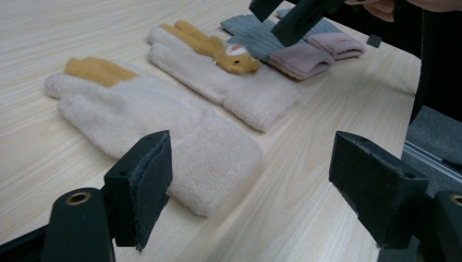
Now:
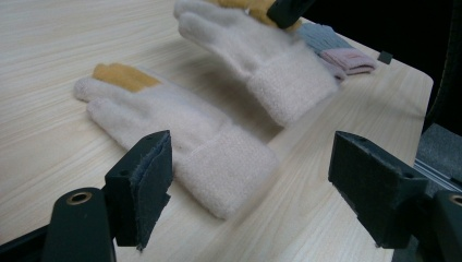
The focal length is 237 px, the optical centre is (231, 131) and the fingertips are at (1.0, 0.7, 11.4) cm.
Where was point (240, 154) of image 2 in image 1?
[221, 147]
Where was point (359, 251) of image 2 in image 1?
[346, 241]
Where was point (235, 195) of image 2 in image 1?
[216, 191]
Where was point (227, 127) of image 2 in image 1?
[208, 119]
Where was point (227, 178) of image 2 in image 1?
[207, 173]
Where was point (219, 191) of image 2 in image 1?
[199, 187]
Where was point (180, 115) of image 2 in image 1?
[157, 109]
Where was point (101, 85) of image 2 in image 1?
[74, 81]
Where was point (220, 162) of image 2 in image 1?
[200, 157]
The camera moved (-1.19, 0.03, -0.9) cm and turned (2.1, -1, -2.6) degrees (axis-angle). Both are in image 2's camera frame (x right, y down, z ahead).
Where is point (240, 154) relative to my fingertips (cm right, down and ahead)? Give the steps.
Same point in image 1: (221, 147)
Lens distortion: small
With the camera's turn undone = (221, 147) rotated by (-2.1, 1, 2.6) degrees = (224, 155)
Parallax in x = 224 - 240 = -16 px
Pixels from centre = 224 - 231 = -7 px
Depth = (focal length * move right - pixels from centre * move ahead) / parallax = (237 * (-1.19) - (-7) * (-0.9)) / (-16) = (-282.03 - 6.3) / (-16) = -288.33 / (-16) = 18.0 cm
Right of the camera = (x - centre x) * depth / focal length = (240 - 231) * 18.0 / 237 = 0.7 cm
Down from the camera = (y - centre y) * depth / focal length = (154 - 131) * 18.0 / 237 = 1.7 cm
Offset = (right, down, depth) - fingertips = (0.7, 1.7, 18.0) - (1.0, 0.7, 11.4) = (-0.3, 1.0, 6.6) cm
Would closing now pinch that exact spot? no
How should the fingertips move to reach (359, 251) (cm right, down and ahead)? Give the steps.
Same point in image 1: (346, 241)
Lens distortion: small
With the camera's turn undone = (346, 241) rotated by (-2.1, 1, 2.6) degrees = (348, 258)
Parallax in x = 348 - 359 = -11 px
Pixels from centre = 348 - 231 = 117 px
Depth = (focal length * move right - pixels from centre * move ahead) / parallax = (237 * (-1.19) - 117 * (-0.9)) / (-11) = (-282.03 - (-105.3)) / (-11) = -176.73 / (-11) = 16.1 cm
Right of the camera ~ 8.8 cm
Down from the camera ~ 8.3 cm
Offset = (right, down, depth) - fingertips = (8.8, 8.3, 16.1) - (1.0, 0.7, 11.4) = (7.8, 7.6, 4.7) cm
Would closing now pinch that exact spot? no
